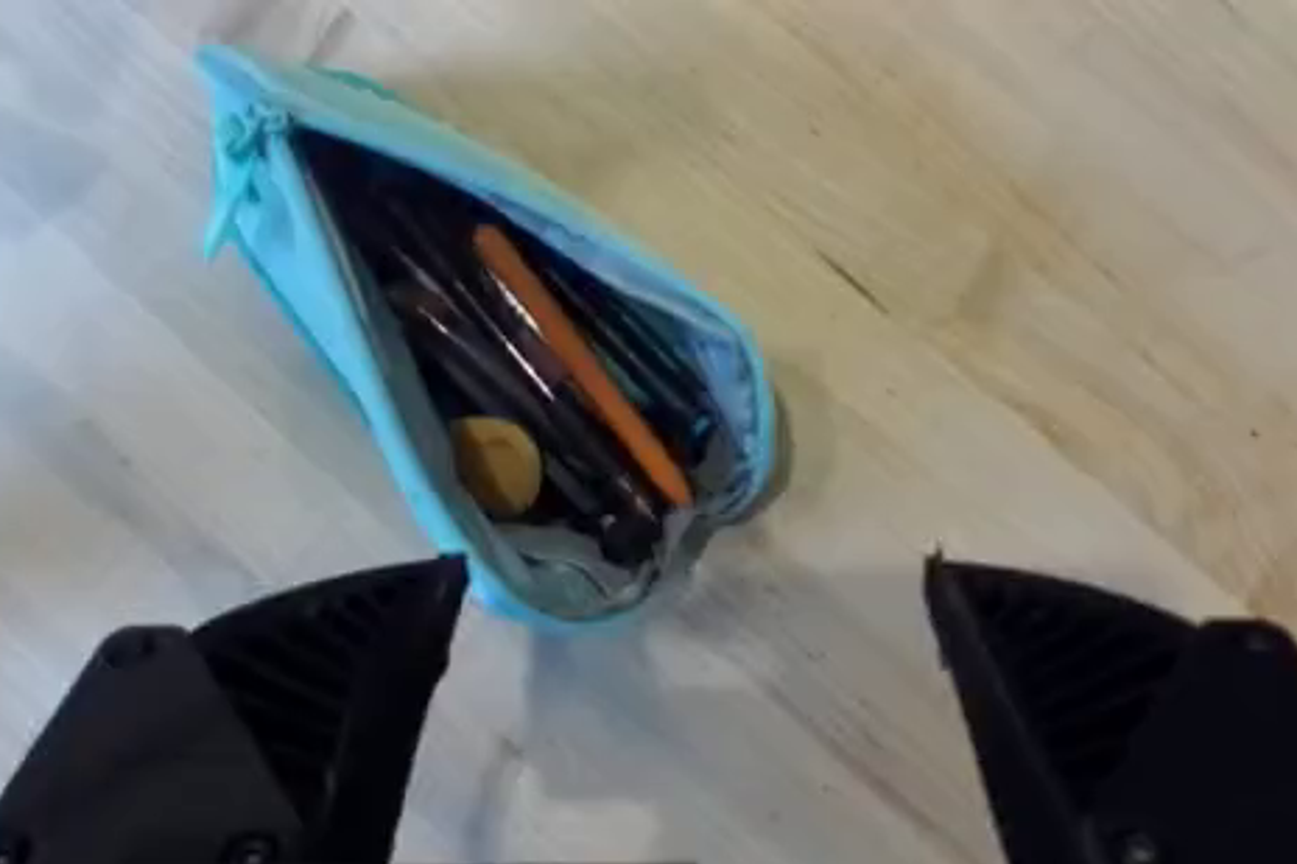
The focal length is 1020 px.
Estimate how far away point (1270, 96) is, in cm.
37.8
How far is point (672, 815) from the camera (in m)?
0.368
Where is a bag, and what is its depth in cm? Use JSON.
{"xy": [716, 378], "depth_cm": 31.9}
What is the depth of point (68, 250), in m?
0.392
